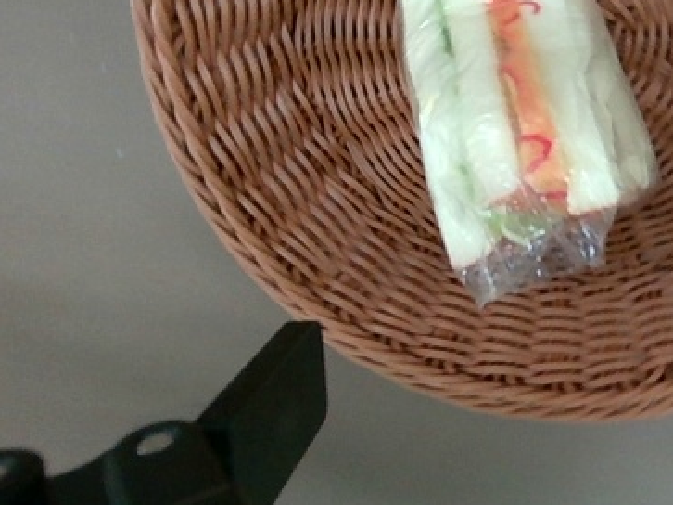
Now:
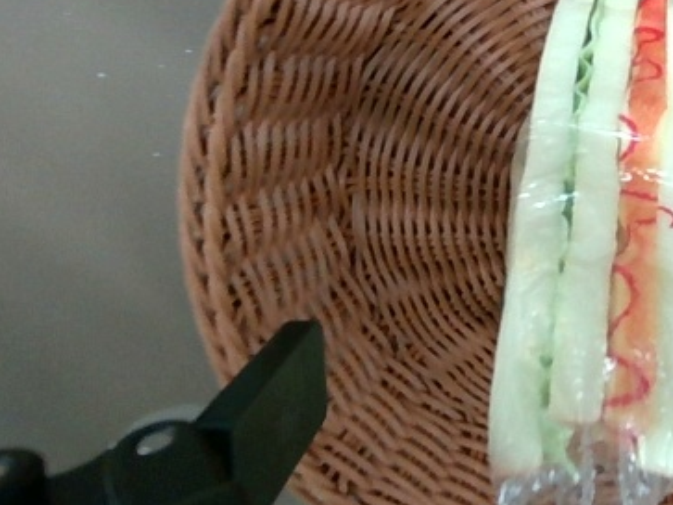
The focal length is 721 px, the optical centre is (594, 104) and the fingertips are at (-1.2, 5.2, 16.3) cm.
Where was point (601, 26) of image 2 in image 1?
out of view
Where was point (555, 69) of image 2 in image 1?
out of view
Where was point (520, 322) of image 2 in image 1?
[432, 146]
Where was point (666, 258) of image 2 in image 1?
[536, 40]
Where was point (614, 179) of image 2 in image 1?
[477, 3]
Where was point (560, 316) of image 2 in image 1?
[465, 129]
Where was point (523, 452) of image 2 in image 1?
[472, 247]
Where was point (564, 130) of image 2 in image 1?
out of view
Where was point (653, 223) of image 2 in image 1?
[517, 18]
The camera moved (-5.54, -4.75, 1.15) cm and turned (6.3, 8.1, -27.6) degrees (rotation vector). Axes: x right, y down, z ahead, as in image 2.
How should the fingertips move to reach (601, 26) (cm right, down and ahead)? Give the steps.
Match in image 1: out of view, so can't triangulate
Depth ≈ 22.6 cm
Right of the camera = (x - centre x) · depth / focal length = (601 - 594) · 22.6 / 721 = 0.2 cm
Down from the camera = (y - centre y) · depth / focal length = (26 - 104) · 22.6 / 721 = -2.4 cm
From the fingertips = (right, down, depth) - fingertips = (0.2, -2.4, 22.6) - (-1.2, 5.2, 16.3) = (1.4, -7.6, 6.3) cm
Is that point where the fingertips would close? no
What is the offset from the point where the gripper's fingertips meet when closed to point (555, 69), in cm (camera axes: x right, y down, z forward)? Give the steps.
Match in image 1: out of view, so can't triangulate
Depth ≈ 21.8 cm
Right of the camera = (x - centre x) · depth / focal length = (555 - 594) · 21.8 / 721 = -1.2 cm
Down from the camera = (y - centre y) · depth / focal length = (69 - 104) · 21.8 / 721 = -1.1 cm
From the fingertips = (right, down, depth) - fingertips = (-1.2, -1.1, 21.8) - (-1.2, 5.2, 16.3) = (0.0, -6.3, 5.5) cm
Is that point where the fingertips would close? no
